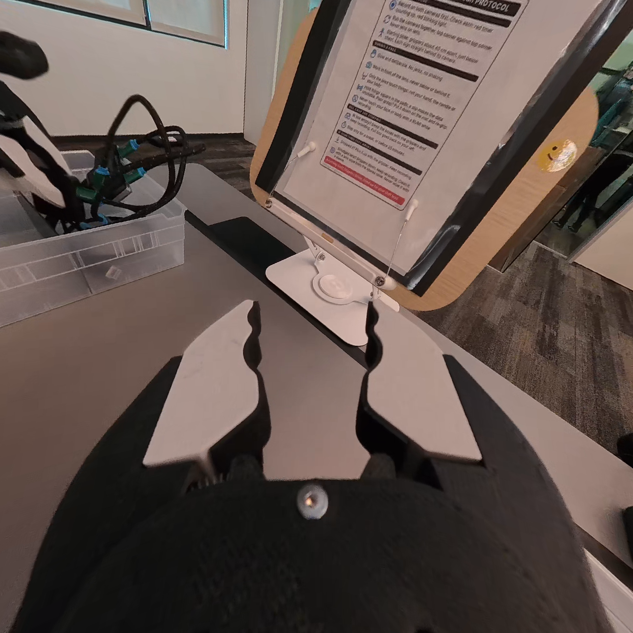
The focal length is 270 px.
Roughly how far is the point at (208,376) from the printed sheet at (376,120) in the actual scene? Tell me briefly. -> They're about 0.332 m apart.
Roughly how far is the point at (621,163) from the point at (588,461) in the actual scene? Tell me briefly. -> They're about 4.212 m apart.
Roughly how far is the point at (434,139) from the point at (460,307) in the actual scene? Tell me briefly. -> They're about 1.804 m apart.
Roughly how far is the point at (222,56) from the point at (48,280) in the actual scene? Tell me briefly. -> They're about 3.384 m apart.
Please identify which of the point at (222,56) and the printed sheet at (376,120) is nearest the camera. Tell me briefly. -> The printed sheet at (376,120) is closest.
In this picture, how far from the camera is the point at (460,307)? Tell me briefly. -> It's 1.839 m away.
So is the point at (621,163) further from the camera than 1.3 m, would you say? Return a boolean. -> true
